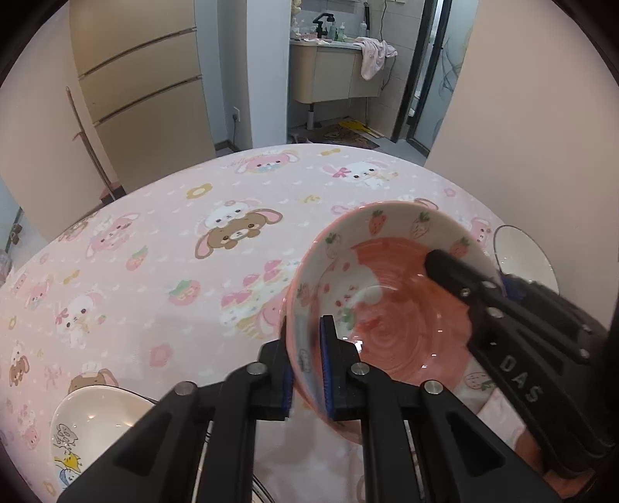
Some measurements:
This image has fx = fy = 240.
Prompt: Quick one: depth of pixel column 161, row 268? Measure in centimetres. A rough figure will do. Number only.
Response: 21

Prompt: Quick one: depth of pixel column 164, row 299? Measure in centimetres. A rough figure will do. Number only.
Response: 19

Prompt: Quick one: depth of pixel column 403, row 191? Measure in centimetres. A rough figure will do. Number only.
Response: 29

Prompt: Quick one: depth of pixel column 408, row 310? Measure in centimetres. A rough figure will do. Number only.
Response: 15

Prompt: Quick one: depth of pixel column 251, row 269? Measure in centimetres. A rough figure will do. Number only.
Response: 21

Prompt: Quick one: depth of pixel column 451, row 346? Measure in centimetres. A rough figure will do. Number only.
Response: 13

